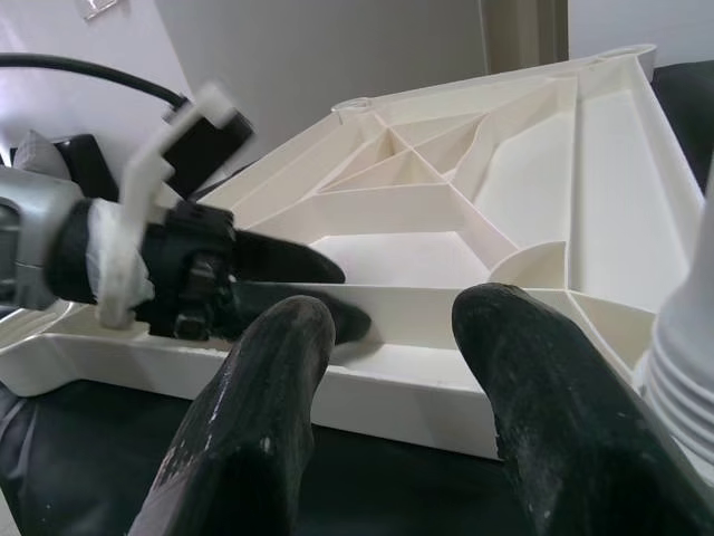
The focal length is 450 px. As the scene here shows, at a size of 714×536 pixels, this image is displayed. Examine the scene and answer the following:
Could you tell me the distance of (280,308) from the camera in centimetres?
8.9

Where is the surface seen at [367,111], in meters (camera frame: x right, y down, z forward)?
(0.012, -0.161, 0.478)

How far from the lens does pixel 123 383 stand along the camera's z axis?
273 mm

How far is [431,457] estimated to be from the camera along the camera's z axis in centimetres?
17.1

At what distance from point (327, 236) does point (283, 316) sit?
0.241 m

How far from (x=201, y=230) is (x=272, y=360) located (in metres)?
0.144

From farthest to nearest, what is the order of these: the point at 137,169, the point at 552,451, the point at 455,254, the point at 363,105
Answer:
the point at 363,105, the point at 455,254, the point at 137,169, the point at 552,451

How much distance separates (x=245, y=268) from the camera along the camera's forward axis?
0.233 metres

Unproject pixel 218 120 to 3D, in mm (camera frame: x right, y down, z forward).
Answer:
(-57, -58, 184)

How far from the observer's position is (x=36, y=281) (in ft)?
0.639

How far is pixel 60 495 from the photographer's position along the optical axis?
0.716ft

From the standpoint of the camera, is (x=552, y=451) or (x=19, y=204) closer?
(x=552, y=451)

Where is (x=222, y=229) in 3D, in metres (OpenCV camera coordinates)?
(-0.062, -0.015, 0.207)

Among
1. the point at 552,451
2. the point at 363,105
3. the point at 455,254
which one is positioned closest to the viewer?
the point at 552,451

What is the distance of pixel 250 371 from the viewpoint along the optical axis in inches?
2.65

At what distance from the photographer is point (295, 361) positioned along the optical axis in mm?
73

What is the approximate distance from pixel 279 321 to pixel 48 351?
0.855 ft

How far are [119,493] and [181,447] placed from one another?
192mm

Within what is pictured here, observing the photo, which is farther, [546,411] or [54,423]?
[54,423]

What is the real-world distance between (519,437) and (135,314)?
179 mm

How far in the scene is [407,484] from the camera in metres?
0.161

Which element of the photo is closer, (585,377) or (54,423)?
(585,377)

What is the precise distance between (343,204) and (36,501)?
0.764 feet
